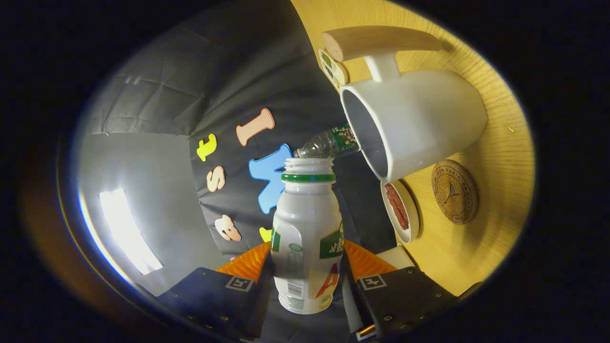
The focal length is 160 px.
> How far apart, point to point, are the white juice bottle at (307,233) and the spot at (275,77) (m)?
0.956
> Let me know the depth of the spot at (275,77). Give it in m.
0.710
> Let me know the depth of the white cup at (414,121). Give it in m.
0.070
> Distance of the spot at (421,126) from camera < 0.039 metres? Return a boolean.
False
> i need the depth for the white juice bottle at (307,233)
Give it in m.
0.092
